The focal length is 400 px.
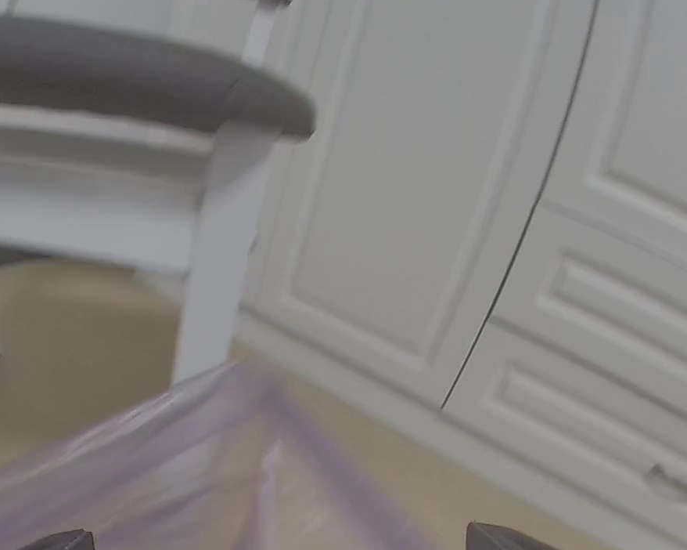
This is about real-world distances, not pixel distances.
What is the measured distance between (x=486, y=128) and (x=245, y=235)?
0.506 meters

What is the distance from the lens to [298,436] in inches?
23.14

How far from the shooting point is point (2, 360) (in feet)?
1.651

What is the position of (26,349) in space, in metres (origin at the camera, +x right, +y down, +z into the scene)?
(-0.541, 0.114, 0.554)

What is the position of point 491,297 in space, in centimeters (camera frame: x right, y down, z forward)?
(22.1, 3.0, 59.6)

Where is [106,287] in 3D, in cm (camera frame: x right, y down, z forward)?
(-55.6, 1.9, 85.4)

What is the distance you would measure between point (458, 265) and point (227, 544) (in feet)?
1.614

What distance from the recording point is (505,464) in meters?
0.625

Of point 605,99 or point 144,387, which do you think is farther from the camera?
point 144,387

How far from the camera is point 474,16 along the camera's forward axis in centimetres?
54.8

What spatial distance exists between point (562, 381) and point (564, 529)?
0.263 meters

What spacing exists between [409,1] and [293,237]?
43.4 cm

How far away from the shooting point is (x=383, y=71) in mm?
617

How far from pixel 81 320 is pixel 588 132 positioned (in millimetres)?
914

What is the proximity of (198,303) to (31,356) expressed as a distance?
590 millimetres

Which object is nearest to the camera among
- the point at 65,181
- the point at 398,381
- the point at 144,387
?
the point at 65,181

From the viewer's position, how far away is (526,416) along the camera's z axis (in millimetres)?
594

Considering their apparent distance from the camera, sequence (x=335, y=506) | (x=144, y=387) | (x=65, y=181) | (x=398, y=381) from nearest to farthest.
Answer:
(x=65, y=181) → (x=335, y=506) → (x=144, y=387) → (x=398, y=381)

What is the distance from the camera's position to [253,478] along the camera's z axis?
486 mm

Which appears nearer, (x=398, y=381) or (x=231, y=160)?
(x=231, y=160)

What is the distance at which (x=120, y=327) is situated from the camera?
719 millimetres

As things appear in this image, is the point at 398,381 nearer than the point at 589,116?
No

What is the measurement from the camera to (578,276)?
1.758 ft
